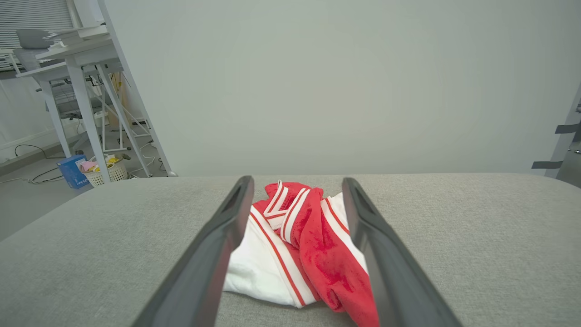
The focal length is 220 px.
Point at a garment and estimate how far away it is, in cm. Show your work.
Position in the image: (297, 266)
Opposite edges: (300, 307), (328, 197)
Size in the image = √((328 - 300)² + (307 - 197)²) = 114 px
True size ≈ 12.4 cm
Depth = focal length · true size / size in the image = 220 · 12.4 / 114 = 23.9 cm
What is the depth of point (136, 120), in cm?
284.4
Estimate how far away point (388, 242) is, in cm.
7.2
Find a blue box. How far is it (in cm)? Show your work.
Position in the image: (69, 165)
Opposite edges: (70, 157), (81, 186)
Size in the image = √((81 - 70)² + (186 - 157)²) = 31 px
True size ≈ 20.8 cm
Depth = focal length · true size / size in the image = 220 · 20.8 / 31 = 147.6 cm
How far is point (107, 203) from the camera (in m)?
0.460
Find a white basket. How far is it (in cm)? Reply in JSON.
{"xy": [118, 171], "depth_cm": 138.5}
